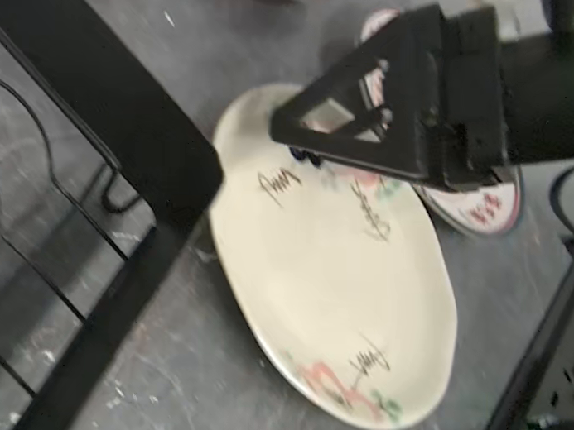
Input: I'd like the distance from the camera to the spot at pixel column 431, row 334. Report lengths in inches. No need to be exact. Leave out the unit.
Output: 16
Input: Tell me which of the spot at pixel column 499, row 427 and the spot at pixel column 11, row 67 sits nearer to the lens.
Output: spot at pixel column 11, row 67
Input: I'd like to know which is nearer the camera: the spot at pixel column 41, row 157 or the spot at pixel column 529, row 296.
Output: spot at pixel column 41, row 157
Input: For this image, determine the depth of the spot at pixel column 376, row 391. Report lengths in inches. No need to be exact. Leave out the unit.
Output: 14
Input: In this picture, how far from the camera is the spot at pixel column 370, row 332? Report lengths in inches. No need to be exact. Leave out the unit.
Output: 15
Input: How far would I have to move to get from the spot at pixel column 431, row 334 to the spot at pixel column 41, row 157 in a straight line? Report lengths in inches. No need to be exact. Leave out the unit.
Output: 11
